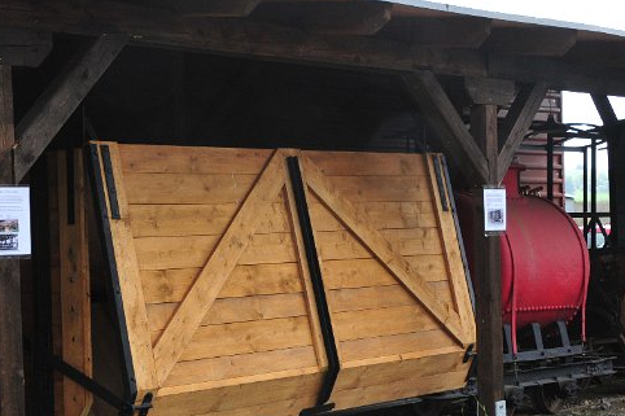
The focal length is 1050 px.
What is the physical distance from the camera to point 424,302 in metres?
9.71

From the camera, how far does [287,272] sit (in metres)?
8.68

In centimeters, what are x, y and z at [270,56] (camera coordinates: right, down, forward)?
(-31, -110, 771)

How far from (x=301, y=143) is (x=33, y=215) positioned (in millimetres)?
4780

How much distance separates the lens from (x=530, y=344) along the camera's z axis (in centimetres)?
1258

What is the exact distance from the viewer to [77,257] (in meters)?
7.65

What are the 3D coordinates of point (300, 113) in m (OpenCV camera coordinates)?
(-0.15, -1.10, 12.33)

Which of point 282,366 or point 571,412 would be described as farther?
point 571,412

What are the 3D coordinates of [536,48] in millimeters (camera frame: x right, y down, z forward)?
(1897, -1354, 9185)

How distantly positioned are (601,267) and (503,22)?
621 cm

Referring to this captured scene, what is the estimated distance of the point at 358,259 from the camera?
30.6 feet

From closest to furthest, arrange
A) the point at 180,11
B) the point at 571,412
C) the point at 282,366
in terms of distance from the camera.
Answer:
the point at 180,11, the point at 282,366, the point at 571,412

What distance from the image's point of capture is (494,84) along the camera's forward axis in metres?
9.38

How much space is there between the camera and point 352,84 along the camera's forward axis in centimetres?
1303

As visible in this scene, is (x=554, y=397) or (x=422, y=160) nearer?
(x=422, y=160)

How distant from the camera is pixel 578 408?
12646mm

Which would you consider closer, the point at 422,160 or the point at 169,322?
the point at 169,322

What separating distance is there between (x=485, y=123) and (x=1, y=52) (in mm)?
4583

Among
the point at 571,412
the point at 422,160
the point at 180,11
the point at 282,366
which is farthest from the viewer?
the point at 571,412

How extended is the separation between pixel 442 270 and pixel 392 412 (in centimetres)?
302

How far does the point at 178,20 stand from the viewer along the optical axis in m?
7.10

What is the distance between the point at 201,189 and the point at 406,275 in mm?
2347

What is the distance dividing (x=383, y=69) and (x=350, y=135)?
4.51 m
